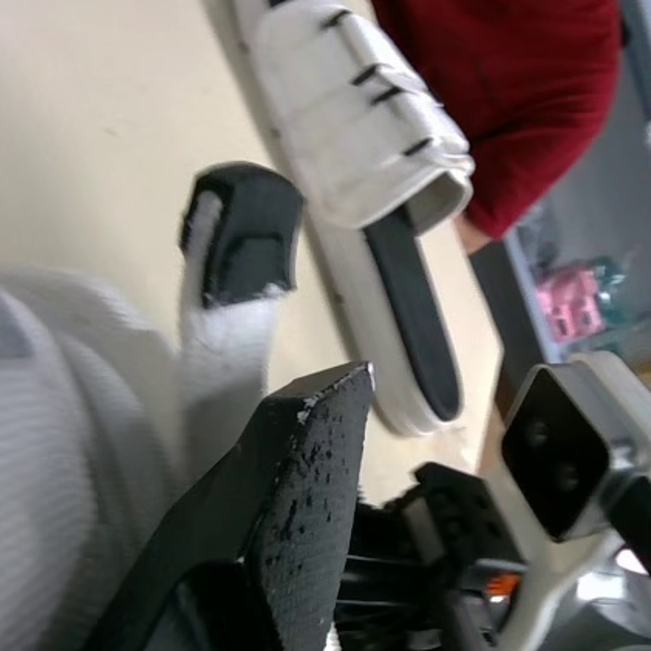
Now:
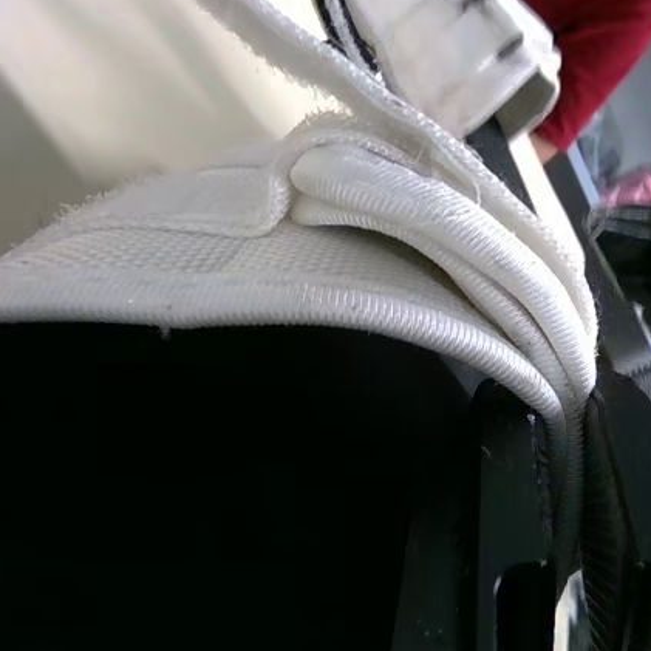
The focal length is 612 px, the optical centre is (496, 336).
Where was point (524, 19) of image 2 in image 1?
[438, 121]
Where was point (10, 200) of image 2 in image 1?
out of view
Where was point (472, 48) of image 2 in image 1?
[377, 145]
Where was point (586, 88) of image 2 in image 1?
[521, 185]
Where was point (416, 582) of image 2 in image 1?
on the gripper
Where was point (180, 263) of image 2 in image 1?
out of view
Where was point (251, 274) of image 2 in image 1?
out of view
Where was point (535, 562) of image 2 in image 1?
on the gripper
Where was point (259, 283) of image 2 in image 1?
out of view
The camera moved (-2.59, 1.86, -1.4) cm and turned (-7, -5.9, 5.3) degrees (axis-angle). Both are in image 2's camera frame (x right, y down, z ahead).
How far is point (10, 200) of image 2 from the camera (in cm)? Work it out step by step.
In image 1: out of view, so can't triangulate
Depth by eye ≈ 11.7 cm
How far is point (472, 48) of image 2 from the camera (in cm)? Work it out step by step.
In image 1: (377, 145)
Lens distortion: small
With the camera's turn undone = (377, 145) rotated by (7, 5.9, -5.3) degrees = (416, 73)
Parallax in x = 416 − 472 = -56 px
Pixels from centre = 416 − 496 = -80 px
Depth = (focal length × move right − pixels from centre × move ahead) / parallax = (612 × (-2.59) − (-80) × (-1.4)) / (-56) = (-1585.08 − 112) / (-56) = -1697.08 / (-56) = 30.3 cm
